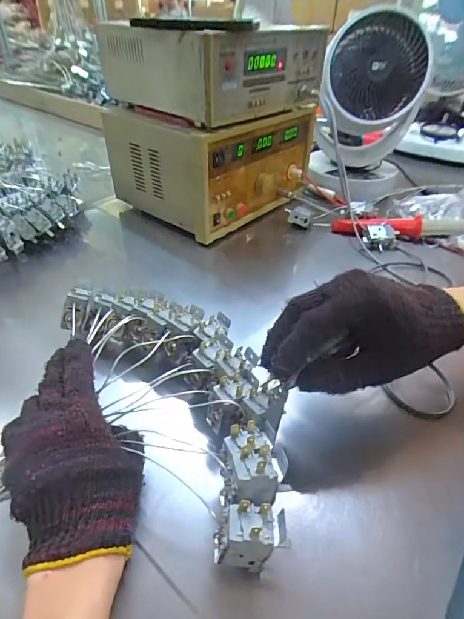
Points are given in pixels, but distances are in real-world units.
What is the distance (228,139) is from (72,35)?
1.528 metres

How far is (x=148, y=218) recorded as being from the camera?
2.190ft

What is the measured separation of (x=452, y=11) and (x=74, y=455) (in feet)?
3.752

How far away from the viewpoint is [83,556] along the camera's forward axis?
0.772 ft

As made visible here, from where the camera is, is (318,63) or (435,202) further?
(435,202)

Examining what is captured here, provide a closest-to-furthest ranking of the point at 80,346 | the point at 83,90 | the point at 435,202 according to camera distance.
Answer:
the point at 80,346, the point at 435,202, the point at 83,90

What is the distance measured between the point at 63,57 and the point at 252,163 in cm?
109.2

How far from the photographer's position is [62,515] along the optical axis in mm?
246

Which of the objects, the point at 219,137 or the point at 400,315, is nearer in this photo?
the point at 400,315

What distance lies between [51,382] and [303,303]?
21.8 centimetres

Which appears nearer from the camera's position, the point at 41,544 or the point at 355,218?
the point at 41,544

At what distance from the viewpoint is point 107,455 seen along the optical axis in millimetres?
270

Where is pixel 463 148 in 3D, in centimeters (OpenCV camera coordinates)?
(60.5, -42.3, 97.2)

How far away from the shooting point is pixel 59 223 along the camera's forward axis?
2.072 feet

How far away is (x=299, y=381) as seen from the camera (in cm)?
29.3

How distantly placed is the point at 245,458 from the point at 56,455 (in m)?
0.132

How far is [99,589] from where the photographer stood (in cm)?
22.8

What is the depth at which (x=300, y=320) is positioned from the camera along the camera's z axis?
0.282 metres

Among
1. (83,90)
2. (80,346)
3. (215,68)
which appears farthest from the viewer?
(83,90)

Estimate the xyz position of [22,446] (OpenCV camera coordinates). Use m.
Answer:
(-0.150, 0.098, 0.265)

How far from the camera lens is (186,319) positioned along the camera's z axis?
38.3cm

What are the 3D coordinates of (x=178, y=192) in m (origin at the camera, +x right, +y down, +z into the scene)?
(-0.085, -0.188, 0.594)

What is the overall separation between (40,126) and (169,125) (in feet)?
3.630
